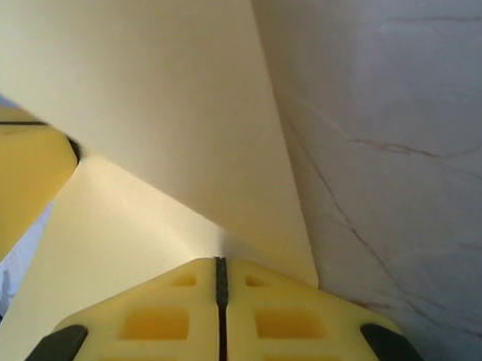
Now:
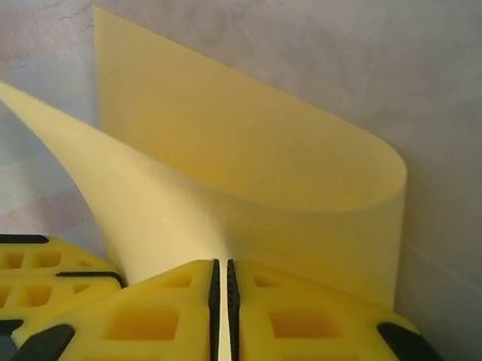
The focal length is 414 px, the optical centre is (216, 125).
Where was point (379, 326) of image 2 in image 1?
on the gripper
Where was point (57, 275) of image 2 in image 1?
out of view
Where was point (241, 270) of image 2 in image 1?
on the gripper
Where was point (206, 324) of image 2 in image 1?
on the gripper
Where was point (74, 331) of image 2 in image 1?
on the gripper
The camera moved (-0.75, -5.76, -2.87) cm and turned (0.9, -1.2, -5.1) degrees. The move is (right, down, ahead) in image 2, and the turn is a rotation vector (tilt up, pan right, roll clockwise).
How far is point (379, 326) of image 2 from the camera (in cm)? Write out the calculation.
In image 1: it moves with the camera, so can't triangulate
Depth ≈ 6.1 cm
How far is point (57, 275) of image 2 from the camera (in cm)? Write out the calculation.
In image 1: out of view, so can't triangulate
Depth ≈ 14.8 cm
